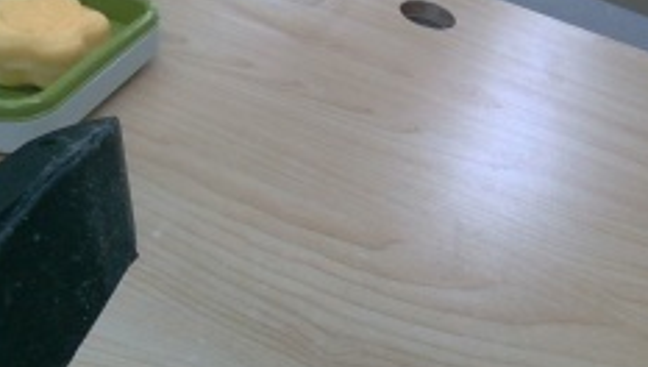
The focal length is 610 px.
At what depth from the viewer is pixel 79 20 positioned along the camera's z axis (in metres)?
0.319

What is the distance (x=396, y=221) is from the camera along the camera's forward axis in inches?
12.53

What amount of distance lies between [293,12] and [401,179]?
0.637 ft

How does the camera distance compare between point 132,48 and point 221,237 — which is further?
point 132,48

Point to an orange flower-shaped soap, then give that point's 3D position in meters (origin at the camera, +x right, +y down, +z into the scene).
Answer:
(43,34), at (-0.139, -0.075, 0.308)

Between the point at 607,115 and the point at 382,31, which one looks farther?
the point at 382,31

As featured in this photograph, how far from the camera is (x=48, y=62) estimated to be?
30.9 centimetres

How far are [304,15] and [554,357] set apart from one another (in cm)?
31.2

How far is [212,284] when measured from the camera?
27.3cm

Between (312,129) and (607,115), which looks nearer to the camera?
(312,129)

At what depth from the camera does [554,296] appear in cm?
29.6

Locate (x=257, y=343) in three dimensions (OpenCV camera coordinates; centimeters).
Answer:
(-2.6, 6.4, 25.6)

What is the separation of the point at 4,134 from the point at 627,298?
1.030ft

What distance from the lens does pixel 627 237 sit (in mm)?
335

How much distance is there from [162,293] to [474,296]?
141 millimetres

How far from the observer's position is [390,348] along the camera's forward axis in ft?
0.860

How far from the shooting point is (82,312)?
79 millimetres

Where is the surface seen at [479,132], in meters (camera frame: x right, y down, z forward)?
(0.103, -0.034, 0.389)
